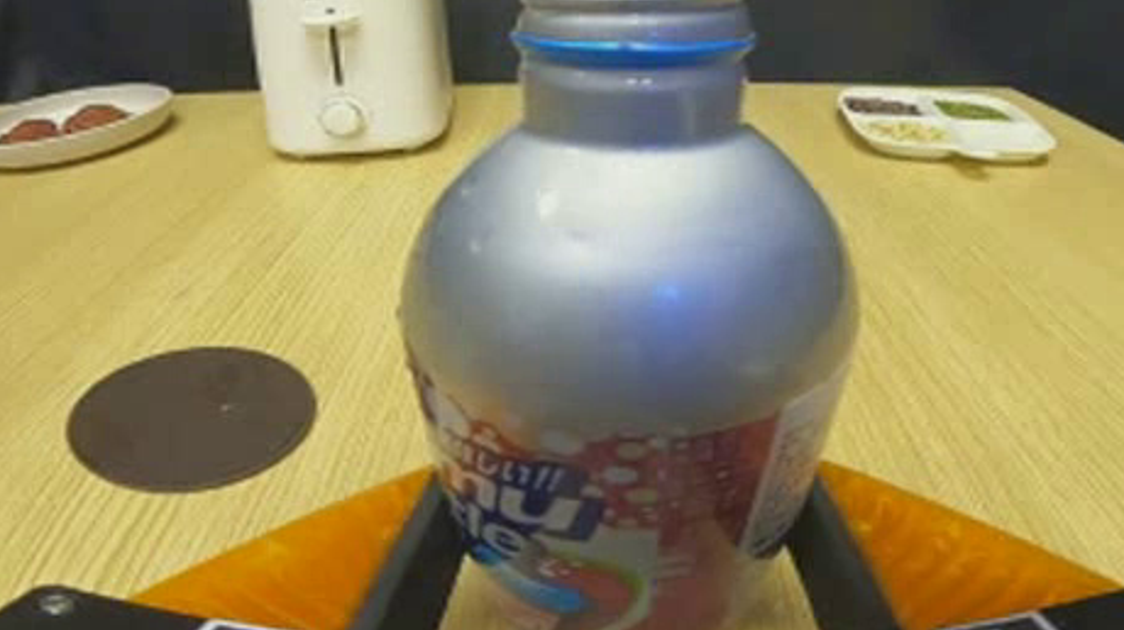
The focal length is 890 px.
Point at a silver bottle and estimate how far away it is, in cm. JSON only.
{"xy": [629, 316], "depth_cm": 9.5}
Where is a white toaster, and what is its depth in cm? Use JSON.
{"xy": [348, 52], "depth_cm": 45.4}
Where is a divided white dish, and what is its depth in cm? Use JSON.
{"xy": [946, 125], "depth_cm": 53.5}
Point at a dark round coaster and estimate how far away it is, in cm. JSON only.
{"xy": [191, 418], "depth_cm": 22.2}
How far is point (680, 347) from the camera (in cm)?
9.5
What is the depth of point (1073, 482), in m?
0.209
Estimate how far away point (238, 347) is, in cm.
26.4
